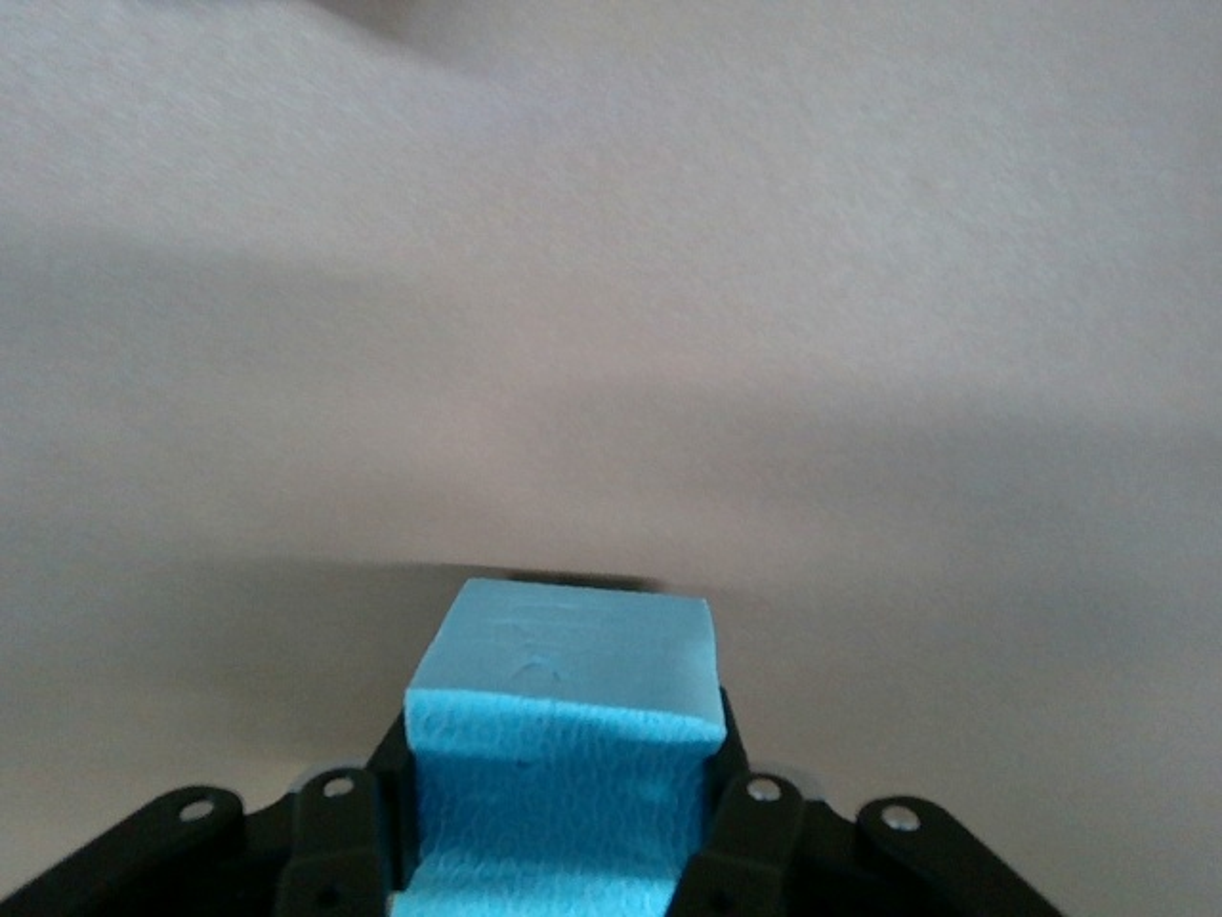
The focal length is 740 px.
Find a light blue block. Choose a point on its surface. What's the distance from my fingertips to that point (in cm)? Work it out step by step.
Where the fingertips would meet: pixel (570, 746), depth ≈ 16.4 cm
Light blue block: pixel (566, 721), depth ≈ 12.7 cm
Forward = object depth - fingertip depth = 12.7 - 16.4 = -3.7 cm
Right of the fingertips ≈ 0.2 cm
Down from the fingertips ≈ -1.9 cm
Total distance = sqrt(forward^2 + right^2 + down^2) = sqrt((-3.7)^2 + 0.2^2 + (-1.9)^2) = 4.2 cm
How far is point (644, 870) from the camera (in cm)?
13.1
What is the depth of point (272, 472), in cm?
18.2
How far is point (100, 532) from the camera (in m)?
0.183
